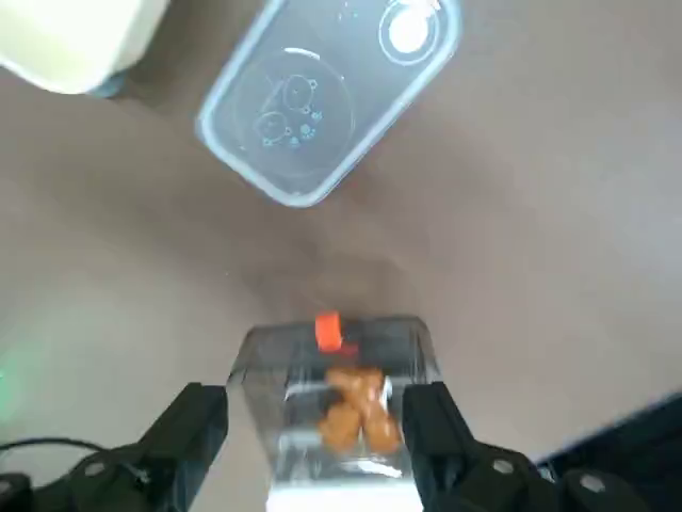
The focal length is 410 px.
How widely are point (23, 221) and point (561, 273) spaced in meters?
0.48

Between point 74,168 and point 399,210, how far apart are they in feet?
0.88

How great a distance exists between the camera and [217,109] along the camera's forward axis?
1.001ft

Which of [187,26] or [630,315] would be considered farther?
[630,315]

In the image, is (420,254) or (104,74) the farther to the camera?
(420,254)

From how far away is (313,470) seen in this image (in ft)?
1.07

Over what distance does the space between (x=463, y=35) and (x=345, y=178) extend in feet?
0.42

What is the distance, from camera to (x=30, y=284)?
0.40 m

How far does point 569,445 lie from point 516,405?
4.26 inches

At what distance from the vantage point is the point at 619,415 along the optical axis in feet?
1.55

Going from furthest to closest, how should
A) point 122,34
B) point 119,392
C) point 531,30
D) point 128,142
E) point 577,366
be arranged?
point 119,392 > point 577,366 > point 128,142 > point 531,30 > point 122,34

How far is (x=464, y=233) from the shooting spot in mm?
354

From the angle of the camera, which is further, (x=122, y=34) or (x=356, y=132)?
(x=356, y=132)

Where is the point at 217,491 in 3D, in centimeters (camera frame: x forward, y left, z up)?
(58.3, 18.0, -32.9)

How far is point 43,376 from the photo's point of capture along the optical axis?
1.528ft

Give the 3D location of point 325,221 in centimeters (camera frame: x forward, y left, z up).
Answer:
(35.3, 1.6, 3.3)

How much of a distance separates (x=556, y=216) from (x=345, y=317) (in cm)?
20.9

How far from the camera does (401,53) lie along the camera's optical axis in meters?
0.28

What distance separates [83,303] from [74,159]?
0.15 metres

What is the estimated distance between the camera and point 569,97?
0.29 m

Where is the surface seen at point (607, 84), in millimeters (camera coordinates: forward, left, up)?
(289, -186, 124)

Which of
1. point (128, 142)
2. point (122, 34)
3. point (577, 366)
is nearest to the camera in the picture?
point (122, 34)

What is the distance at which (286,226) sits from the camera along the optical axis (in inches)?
14.03
